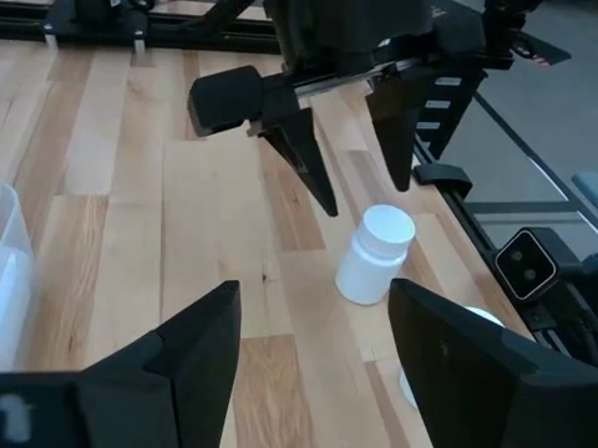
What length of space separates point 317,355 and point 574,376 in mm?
224

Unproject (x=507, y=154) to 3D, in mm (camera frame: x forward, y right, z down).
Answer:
(2186, 1110, -368)

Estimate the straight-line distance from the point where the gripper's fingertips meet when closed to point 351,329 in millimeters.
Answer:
191

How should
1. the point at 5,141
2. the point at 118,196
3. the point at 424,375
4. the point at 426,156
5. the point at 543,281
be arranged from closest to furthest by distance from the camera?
1. the point at 424,375
2. the point at 543,281
3. the point at 118,196
4. the point at 5,141
5. the point at 426,156

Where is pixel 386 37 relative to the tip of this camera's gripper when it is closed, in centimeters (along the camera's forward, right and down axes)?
(8.3, 3.6, -10.8)

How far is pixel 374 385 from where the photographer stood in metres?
0.263

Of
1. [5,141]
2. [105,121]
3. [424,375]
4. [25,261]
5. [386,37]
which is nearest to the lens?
[424,375]

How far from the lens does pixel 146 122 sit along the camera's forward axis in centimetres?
42.3

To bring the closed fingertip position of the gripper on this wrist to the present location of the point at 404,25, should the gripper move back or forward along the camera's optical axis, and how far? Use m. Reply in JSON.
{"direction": "forward", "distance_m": 0.082}

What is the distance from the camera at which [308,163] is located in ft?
0.811

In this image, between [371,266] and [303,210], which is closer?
[371,266]

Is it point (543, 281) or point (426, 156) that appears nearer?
point (543, 281)

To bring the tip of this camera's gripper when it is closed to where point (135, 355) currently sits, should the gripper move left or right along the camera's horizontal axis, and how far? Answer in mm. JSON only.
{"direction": "left", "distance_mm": 33}

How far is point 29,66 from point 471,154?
6.785 feet

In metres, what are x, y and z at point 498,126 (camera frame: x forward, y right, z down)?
(2.401, 1.168, -0.573)

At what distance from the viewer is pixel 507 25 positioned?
634mm

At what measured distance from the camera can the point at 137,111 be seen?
43.3 cm

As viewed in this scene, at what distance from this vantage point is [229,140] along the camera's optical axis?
425 mm

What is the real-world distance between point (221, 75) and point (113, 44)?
0.401 meters

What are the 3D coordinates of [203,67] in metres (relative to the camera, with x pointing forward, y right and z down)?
(0.528, -0.126, -0.206)

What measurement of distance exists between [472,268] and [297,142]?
0.208 metres

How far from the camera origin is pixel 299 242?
340 millimetres

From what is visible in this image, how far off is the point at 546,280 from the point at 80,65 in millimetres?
539

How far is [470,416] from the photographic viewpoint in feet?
0.225

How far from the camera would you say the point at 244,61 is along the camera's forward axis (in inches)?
21.96

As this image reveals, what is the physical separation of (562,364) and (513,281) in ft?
0.972

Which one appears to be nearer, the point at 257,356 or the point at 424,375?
the point at 424,375
